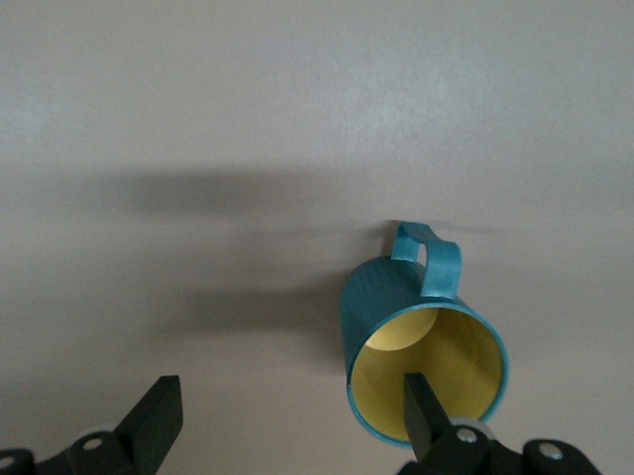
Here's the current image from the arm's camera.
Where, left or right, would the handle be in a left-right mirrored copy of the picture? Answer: Left
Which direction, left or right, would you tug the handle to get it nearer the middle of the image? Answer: Left
